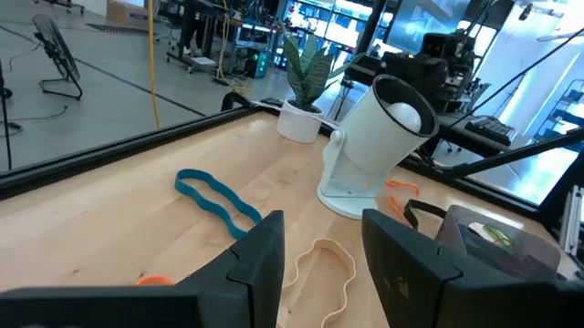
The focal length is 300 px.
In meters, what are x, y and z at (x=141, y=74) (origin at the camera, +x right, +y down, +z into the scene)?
(-1.878, -1.144, 3.615)

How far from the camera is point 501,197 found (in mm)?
702

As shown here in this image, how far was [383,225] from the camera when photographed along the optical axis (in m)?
0.089

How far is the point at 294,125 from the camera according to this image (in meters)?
0.655

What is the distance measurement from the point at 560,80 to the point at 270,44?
3786 mm

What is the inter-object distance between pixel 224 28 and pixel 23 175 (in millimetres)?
4346

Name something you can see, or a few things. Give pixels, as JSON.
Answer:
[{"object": "tan band", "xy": [325, 272]}, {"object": "teal band", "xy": [217, 198]}]

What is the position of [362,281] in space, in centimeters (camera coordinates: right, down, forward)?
(7.8, 13.0, 33.5)

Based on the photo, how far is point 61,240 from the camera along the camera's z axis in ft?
0.876

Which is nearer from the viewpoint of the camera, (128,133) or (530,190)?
(530,190)

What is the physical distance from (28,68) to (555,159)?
3976 millimetres

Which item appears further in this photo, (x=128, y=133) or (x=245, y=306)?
(x=128, y=133)

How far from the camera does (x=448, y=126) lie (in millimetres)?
1103

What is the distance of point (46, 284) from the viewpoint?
0.750ft

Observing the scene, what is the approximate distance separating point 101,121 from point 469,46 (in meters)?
2.579

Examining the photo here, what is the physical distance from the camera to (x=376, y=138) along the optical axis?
1.252ft

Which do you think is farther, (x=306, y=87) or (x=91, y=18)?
(x=91, y=18)

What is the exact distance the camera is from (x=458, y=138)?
3.623 ft
